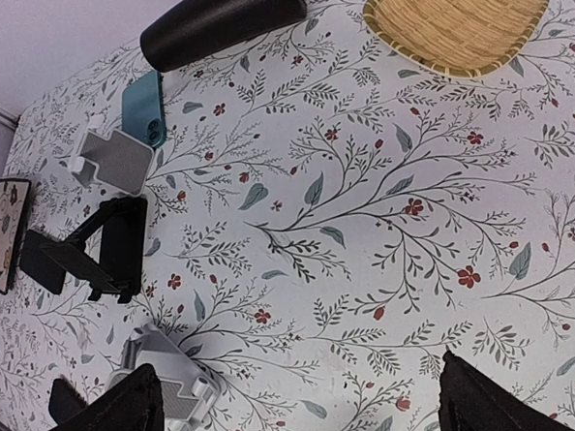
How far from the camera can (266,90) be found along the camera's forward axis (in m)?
0.354

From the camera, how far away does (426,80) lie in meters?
0.295

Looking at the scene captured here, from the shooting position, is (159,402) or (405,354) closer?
(159,402)

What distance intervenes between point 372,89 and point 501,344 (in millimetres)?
266

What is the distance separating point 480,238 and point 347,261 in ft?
0.381

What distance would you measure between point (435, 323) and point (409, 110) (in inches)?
7.67

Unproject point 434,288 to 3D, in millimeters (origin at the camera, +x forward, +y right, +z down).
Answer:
(244, 118, 59)

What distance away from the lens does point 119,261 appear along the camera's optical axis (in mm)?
347

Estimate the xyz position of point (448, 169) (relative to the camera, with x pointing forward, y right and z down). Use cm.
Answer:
(26.5, 14.2, -4.0)

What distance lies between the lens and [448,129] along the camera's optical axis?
27.5 cm

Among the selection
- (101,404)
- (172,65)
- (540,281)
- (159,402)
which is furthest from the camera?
(172,65)

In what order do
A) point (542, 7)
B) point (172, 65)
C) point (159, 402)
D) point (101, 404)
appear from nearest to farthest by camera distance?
point (101, 404) < point (159, 402) < point (542, 7) < point (172, 65)

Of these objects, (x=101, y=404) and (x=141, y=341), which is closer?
(x=101, y=404)

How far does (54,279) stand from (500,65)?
59.5 centimetres

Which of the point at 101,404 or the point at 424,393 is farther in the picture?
the point at 424,393

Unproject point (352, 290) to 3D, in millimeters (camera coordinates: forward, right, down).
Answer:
(266, 54, 62)

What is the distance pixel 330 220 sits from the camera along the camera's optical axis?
289 millimetres

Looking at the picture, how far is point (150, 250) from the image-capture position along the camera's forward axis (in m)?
0.346

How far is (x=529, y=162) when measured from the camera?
240 mm

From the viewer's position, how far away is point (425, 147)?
0.911 feet

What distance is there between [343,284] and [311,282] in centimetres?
2.8

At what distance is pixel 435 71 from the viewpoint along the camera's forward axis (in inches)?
10.12

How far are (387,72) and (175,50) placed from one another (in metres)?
0.260
